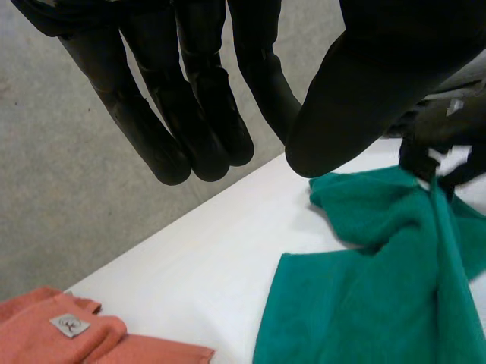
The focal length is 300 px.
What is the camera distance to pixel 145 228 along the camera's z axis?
722 mm

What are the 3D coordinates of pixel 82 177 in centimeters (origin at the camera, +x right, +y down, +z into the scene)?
(-34.4, -1.4, 63.2)

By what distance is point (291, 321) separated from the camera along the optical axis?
34.9 cm

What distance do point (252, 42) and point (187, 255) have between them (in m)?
0.504

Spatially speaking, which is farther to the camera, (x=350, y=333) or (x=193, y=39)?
(x=350, y=333)

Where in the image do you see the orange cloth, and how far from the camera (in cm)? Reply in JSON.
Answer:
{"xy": [61, 333], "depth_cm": 41.5}

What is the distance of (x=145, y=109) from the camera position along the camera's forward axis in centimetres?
12.1

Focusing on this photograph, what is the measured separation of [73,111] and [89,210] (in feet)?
0.691

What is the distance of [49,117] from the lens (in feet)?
1.915

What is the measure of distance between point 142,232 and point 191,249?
18.4 centimetres

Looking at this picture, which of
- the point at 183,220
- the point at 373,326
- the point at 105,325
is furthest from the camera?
the point at 183,220

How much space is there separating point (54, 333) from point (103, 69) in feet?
1.475

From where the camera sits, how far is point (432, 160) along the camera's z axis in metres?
0.393

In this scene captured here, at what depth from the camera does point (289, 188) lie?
68.5 cm

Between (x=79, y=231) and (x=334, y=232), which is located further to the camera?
(x=79, y=231)

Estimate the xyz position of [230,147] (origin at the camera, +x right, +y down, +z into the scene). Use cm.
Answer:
(-0.6, -1.7, 13.6)

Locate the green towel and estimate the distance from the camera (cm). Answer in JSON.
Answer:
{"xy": [365, 303], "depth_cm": 32.5}

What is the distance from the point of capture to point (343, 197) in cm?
50.5

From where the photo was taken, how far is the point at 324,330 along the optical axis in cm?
32.3
